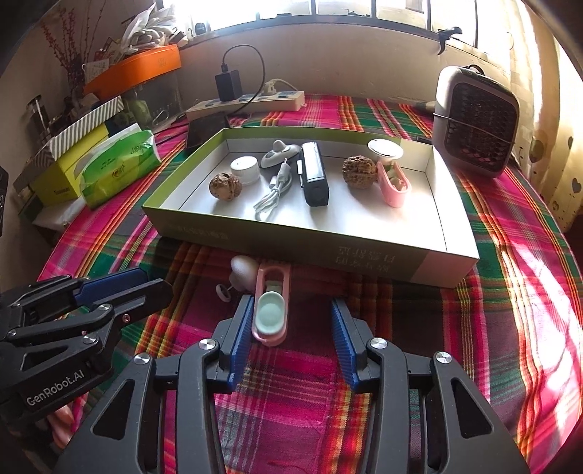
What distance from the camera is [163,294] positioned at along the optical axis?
118 millimetres

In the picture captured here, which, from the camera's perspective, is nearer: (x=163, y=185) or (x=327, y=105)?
(x=163, y=185)

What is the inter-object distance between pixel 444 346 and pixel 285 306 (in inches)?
3.98

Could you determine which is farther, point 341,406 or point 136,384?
point 341,406

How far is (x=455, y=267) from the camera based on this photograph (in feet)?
0.35

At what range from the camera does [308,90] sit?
1.507 ft

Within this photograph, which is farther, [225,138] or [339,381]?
[225,138]

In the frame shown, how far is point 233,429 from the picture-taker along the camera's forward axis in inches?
3.36

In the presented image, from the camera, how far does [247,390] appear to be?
0.329 ft

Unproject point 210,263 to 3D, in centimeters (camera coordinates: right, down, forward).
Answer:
(-5.8, 1.4, 15.6)

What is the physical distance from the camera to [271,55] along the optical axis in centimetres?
40.2

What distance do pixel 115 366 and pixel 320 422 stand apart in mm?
140

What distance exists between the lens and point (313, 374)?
0.342 ft

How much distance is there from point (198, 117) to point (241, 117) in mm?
116

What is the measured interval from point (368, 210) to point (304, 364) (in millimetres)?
127

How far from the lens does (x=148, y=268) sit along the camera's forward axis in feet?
0.52

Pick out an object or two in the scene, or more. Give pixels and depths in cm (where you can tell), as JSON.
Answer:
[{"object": "coiled white cable", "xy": [273, 197]}, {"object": "white round tin", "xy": [245, 168], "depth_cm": 19.7}, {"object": "white cap", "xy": [384, 148], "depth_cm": 18.1}, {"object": "pink holder", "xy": [272, 306], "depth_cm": 11.2}, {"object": "desk", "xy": [509, 292]}, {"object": "shallow green-edged box", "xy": [327, 251], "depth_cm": 12.9}]

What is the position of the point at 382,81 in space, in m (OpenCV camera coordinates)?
(0.221, -0.391, 0.399)
